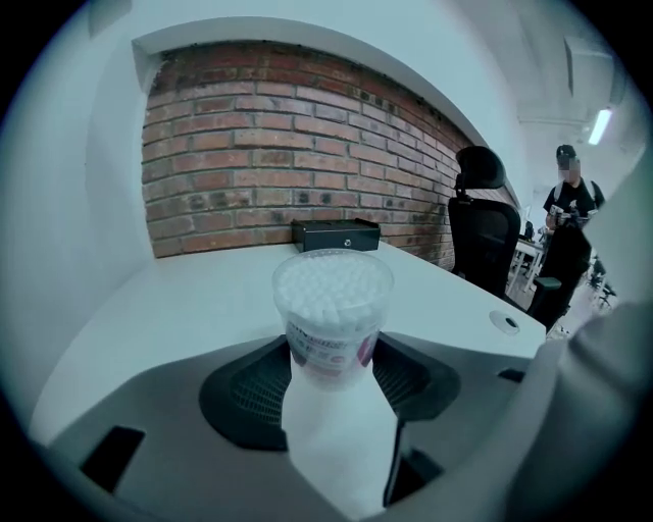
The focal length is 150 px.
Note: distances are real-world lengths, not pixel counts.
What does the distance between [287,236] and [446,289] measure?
1.516 ft

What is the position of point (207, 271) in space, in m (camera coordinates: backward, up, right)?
(-0.300, -0.027, -0.277)

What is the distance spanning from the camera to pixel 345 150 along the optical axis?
46.2 cm

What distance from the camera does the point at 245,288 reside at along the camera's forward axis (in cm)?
25.9

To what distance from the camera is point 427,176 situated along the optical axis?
646 mm

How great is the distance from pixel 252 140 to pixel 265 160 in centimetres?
7.3

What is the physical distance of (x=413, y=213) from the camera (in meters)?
0.688

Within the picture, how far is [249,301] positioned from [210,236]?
0.315 metres

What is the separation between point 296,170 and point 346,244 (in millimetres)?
275

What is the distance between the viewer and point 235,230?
421 mm

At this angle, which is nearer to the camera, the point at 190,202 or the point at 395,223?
the point at 190,202

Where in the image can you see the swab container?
[331,296]

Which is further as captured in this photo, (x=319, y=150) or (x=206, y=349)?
(x=319, y=150)

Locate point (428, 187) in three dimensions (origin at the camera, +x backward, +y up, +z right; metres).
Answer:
(-0.669, 0.375, 0.509)

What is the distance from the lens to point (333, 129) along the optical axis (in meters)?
0.420

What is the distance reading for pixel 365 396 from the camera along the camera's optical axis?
11.0 centimetres

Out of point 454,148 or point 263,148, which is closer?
point 263,148

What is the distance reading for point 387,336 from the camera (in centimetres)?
7.8
